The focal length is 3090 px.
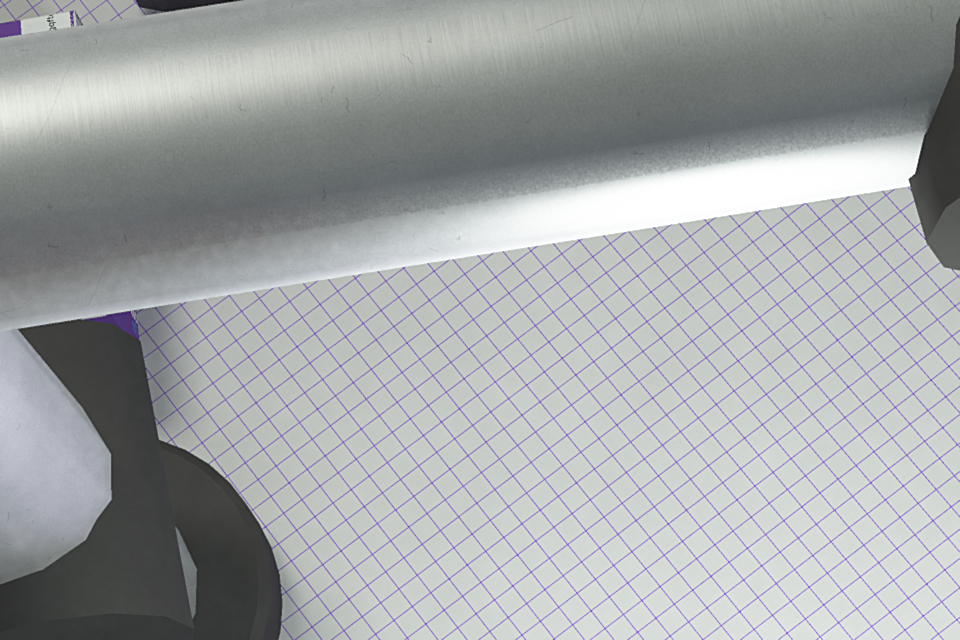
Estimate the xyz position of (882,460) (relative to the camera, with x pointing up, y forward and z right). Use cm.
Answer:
(-5.7, 125.0, 16.3)

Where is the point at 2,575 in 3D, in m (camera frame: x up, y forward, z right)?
(-0.088, 1.061, -0.164)

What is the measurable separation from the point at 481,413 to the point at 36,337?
237 mm

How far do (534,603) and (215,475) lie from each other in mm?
139

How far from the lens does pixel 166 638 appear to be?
1111 mm

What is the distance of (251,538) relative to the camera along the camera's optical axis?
1.234 m

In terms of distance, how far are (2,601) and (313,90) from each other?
310 millimetres

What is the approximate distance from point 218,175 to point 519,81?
8.5 cm

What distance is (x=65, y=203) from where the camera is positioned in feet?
2.706

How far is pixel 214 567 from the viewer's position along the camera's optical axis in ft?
4.040

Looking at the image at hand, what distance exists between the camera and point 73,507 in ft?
3.469

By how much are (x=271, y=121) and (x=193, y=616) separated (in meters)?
0.437

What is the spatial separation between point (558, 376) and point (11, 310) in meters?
0.464

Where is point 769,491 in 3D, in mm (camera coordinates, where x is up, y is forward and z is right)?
(-69, 1251, 117)

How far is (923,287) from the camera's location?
4.176 ft

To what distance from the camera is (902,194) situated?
4.226ft

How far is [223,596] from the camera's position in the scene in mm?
1227

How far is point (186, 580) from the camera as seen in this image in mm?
1212

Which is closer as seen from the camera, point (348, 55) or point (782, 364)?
point (348, 55)

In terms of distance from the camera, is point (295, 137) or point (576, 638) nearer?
point (295, 137)

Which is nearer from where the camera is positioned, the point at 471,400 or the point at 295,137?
the point at 295,137
